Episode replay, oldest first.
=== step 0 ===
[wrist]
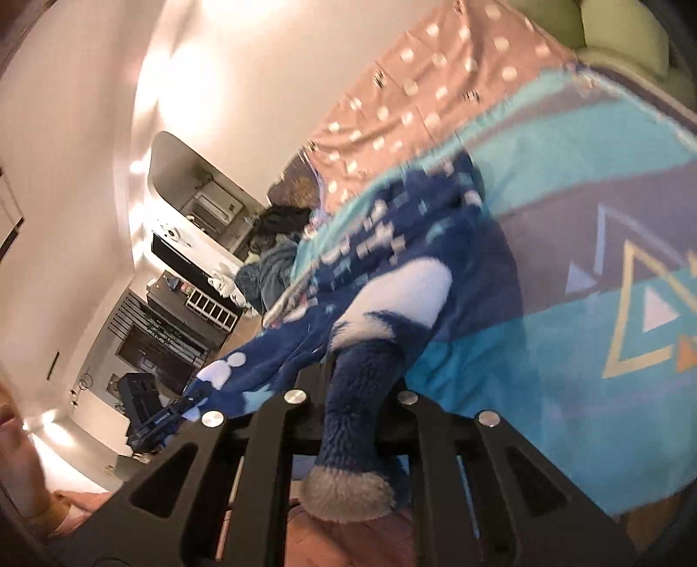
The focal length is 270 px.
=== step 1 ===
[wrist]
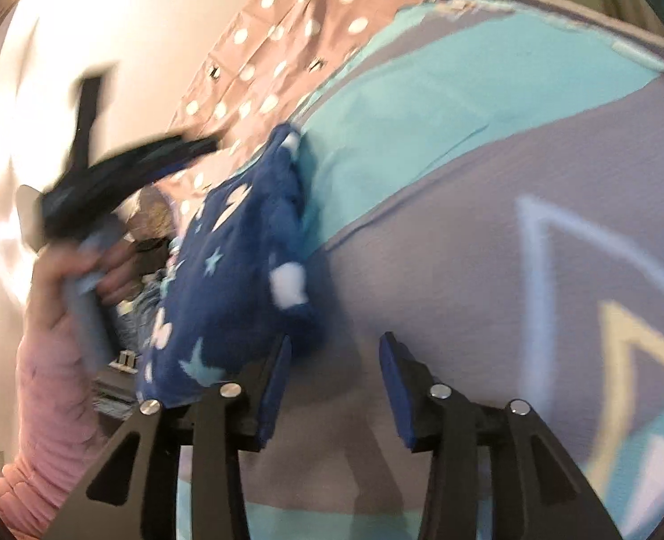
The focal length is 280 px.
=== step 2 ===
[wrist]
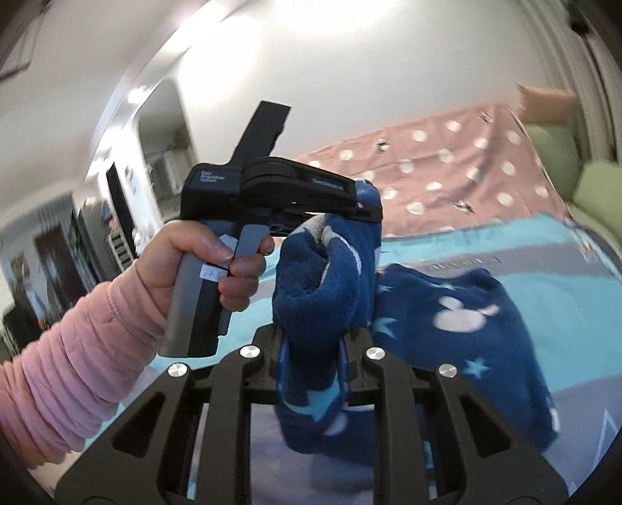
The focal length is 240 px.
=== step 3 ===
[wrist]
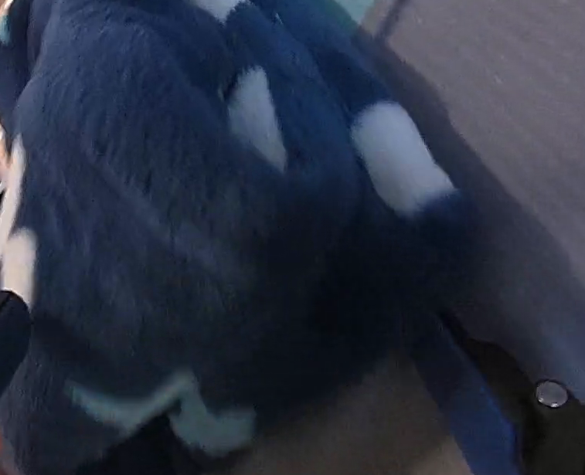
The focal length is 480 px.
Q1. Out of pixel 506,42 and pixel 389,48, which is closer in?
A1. pixel 506,42

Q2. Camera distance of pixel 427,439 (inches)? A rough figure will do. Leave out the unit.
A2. 4

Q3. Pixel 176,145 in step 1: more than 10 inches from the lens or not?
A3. No

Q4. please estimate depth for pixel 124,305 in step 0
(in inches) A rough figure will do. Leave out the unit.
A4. 153

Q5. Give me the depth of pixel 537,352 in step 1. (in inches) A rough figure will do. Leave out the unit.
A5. 3

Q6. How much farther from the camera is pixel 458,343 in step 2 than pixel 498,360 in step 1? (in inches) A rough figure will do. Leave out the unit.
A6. 5

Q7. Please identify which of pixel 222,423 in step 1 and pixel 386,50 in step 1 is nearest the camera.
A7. pixel 222,423 in step 1

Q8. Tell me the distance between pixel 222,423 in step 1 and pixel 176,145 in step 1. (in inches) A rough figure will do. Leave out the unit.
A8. 6

